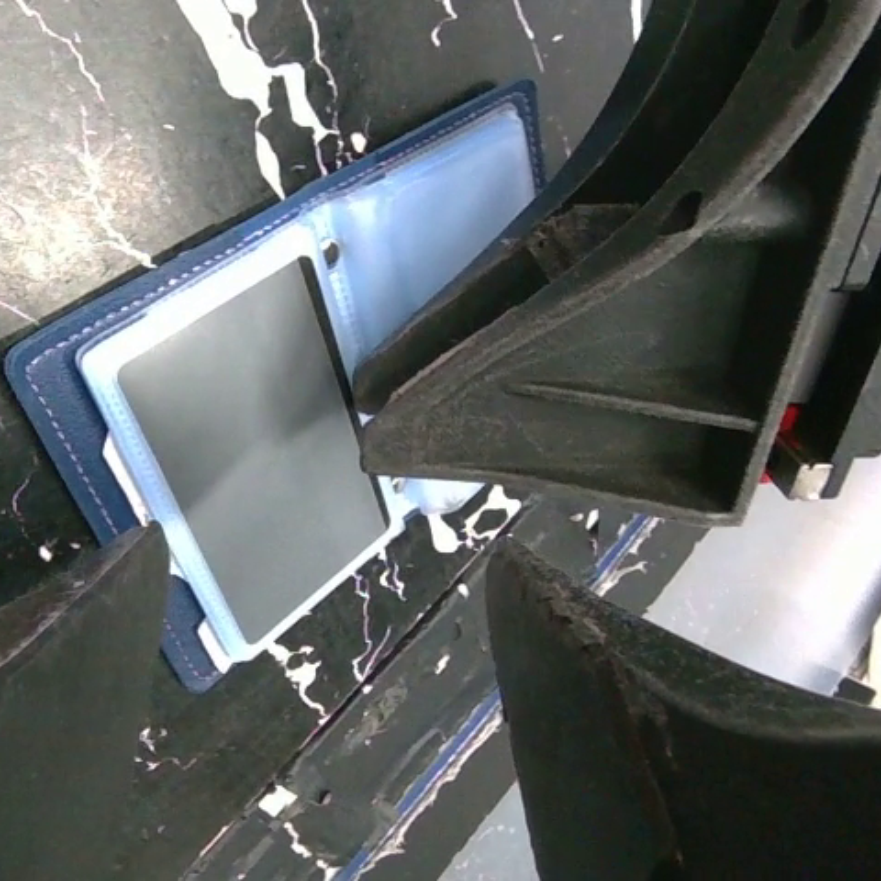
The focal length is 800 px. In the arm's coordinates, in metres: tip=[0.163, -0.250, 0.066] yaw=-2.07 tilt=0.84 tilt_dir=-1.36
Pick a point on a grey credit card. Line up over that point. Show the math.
Grey credit card: pixel (235, 386)
Going straight down, the gripper lands at: (201, 475)
Offset right in the image: about 0.010 m
Offset up in the image: about 0.019 m
Image right, in the arm's axes = (cos(yaw), sin(yaw)) = (cos(-2.07), sin(-2.07)) = (-0.479, -0.878)
Image up, in the arm's axes = (-sin(yaw), cos(yaw)) = (0.878, -0.479)
Move = offset right * image right + offset up * image up = 0.010 * (-0.479, -0.878) + 0.019 * (0.878, -0.479) = (0.012, -0.018) m
Goal = tip + move = (0.163, -0.250) + (0.012, -0.018) = (0.175, -0.268) m
Length of the move = sqrt(0.012^2 + (-0.018)^2) = 0.022 m
Lined up before moving (within 0.02 m)? 0.022 >= 0.02, so no
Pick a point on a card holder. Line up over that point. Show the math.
Card holder: pixel (393, 221)
Going straight down, the gripper lands at: (201, 475)
Offset right in the image: about 0.057 m
Offset up in the image: about 0.052 m
Image right, in the arm's axes = (cos(yaw), sin(yaw)) = (cos(-2.07), sin(-2.07)) = (-0.479, -0.878)
Image up, in the arm's axes = (-sin(yaw), cos(yaw)) = (0.878, -0.479)
Move = offset right * image right + offset up * image up = 0.057 * (-0.479, -0.878) + 0.052 * (0.878, -0.479) = (0.018, -0.075) m
Goal = tip + move = (0.163, -0.250) + (0.018, -0.075) = (0.181, -0.325) m
Length of the move = sqrt(0.018^2 + (-0.075)^2) = 0.077 m
Lined up before moving (within 0.02 m)? 0.077 >= 0.02, so no
